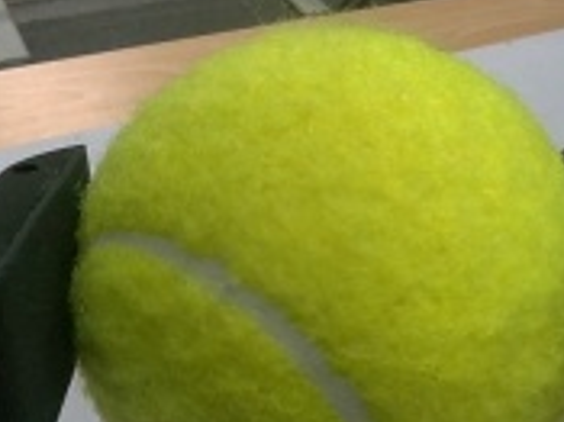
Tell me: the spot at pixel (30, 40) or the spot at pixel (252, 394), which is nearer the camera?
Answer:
The spot at pixel (252, 394)
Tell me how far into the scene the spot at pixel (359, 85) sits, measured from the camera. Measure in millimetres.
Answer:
83 mm
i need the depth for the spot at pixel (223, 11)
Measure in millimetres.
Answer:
1873 mm
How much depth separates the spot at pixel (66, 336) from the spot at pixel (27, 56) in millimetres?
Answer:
1434 mm
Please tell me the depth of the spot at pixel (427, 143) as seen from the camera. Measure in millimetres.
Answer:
80 mm
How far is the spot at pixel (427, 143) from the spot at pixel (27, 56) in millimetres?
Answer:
1589 mm
